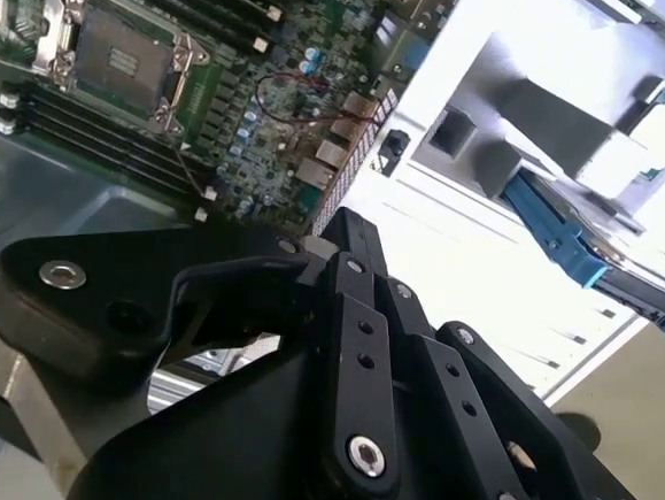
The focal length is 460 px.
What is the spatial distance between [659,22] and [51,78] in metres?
0.407

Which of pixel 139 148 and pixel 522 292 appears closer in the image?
pixel 139 148

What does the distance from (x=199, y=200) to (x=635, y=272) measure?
0.979 feet

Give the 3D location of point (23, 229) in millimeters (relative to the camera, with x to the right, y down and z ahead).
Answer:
(-186, -12, 272)

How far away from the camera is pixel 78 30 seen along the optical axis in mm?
298

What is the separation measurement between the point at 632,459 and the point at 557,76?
2.189m

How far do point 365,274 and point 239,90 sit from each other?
24.3 centimetres

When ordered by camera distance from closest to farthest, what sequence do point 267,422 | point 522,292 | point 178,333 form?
point 267,422, point 178,333, point 522,292

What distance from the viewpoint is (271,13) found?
277mm

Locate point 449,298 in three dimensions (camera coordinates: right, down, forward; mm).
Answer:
(114, 47, 441)

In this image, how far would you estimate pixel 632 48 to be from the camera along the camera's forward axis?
1.033ft

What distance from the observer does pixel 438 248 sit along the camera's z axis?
411 mm

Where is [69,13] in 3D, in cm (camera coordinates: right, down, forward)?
(-16.9, -15.3, 29.1)

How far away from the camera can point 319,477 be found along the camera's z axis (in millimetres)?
61

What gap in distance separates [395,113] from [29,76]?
28.2 cm

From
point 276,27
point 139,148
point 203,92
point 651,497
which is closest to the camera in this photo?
point 276,27

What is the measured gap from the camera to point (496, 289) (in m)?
0.435

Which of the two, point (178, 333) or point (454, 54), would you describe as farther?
point (454, 54)

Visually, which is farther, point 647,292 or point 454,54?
point 647,292

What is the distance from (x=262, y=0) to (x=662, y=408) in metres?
2.105

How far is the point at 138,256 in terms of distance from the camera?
8.3 cm

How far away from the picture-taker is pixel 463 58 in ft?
0.551

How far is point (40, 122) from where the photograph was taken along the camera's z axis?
329 mm
